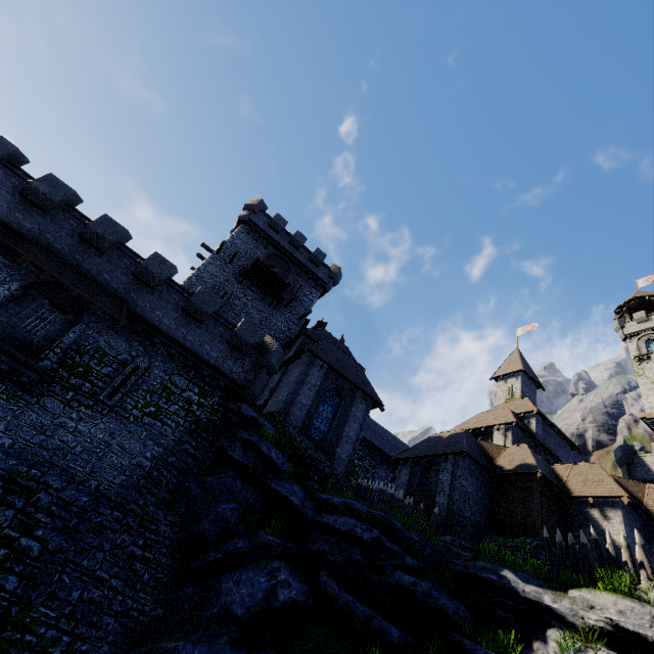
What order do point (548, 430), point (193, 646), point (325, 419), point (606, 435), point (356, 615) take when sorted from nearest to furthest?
point (193, 646) → point (356, 615) → point (325, 419) → point (548, 430) → point (606, 435)

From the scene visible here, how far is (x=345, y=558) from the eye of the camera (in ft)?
44.5

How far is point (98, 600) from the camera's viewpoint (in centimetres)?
1194

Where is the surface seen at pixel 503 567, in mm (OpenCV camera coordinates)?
(6966, 9510, 12922)

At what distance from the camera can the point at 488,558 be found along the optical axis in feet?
45.8

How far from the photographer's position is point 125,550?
13.0 metres

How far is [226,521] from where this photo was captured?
1444cm

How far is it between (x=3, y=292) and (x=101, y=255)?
4193 mm

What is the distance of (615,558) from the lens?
1327cm

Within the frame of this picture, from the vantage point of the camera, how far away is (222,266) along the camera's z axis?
1083 inches

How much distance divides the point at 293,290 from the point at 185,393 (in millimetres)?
15704

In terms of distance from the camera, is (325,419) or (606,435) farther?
(606,435)

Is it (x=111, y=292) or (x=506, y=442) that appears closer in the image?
(x=111, y=292)

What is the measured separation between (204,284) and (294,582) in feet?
67.8

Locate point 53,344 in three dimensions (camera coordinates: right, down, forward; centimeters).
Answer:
(-1216, 80, 1455)

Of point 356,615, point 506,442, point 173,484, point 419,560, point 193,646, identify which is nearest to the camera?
point 193,646

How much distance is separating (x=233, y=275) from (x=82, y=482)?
18.1 m

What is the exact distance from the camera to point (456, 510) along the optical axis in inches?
782

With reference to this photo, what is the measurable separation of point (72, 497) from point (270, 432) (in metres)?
8.39

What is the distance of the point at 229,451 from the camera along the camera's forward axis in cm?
1595

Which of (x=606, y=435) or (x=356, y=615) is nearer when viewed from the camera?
(x=356, y=615)

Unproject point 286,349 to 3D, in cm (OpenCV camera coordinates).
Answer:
(-345, 197, 2797)

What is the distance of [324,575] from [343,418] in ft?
30.3
